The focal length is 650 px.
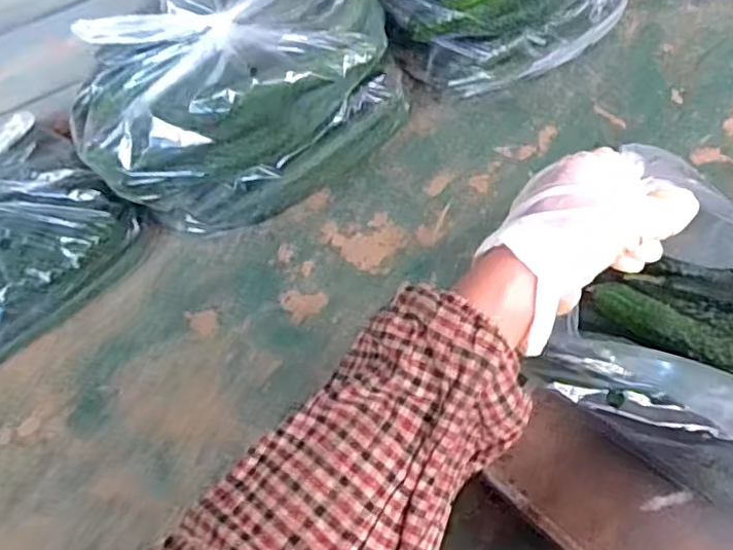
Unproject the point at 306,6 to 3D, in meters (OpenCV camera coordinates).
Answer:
(-0.068, -0.325, 0.780)

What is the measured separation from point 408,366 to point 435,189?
0.688 meters

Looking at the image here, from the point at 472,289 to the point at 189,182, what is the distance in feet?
2.049

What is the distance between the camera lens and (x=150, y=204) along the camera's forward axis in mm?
850

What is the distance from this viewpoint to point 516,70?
903mm

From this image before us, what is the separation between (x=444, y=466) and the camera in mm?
272

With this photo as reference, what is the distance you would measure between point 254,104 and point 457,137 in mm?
343

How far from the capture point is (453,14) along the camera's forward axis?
0.825 m

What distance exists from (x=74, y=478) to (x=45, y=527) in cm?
6.4

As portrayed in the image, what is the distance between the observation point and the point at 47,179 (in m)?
0.952

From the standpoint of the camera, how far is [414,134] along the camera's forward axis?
3.196 feet

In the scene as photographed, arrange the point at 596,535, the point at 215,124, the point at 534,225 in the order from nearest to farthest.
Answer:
the point at 534,225
the point at 596,535
the point at 215,124

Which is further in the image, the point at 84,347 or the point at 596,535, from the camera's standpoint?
the point at 84,347

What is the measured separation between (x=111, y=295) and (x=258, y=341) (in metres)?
0.236

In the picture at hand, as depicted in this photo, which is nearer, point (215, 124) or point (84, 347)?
point (215, 124)

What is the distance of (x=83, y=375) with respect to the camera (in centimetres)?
94.6

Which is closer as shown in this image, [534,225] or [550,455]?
[534,225]

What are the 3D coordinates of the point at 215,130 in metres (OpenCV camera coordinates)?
(-0.163, -0.166, 0.756)

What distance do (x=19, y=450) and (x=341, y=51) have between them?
63.0 centimetres

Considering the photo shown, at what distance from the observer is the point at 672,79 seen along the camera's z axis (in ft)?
3.084

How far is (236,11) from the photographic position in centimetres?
77.6

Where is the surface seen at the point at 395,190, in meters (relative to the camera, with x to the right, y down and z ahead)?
(0.047, -0.127, 0.957)

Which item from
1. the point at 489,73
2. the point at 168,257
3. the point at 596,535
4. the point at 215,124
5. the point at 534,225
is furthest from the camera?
the point at 168,257
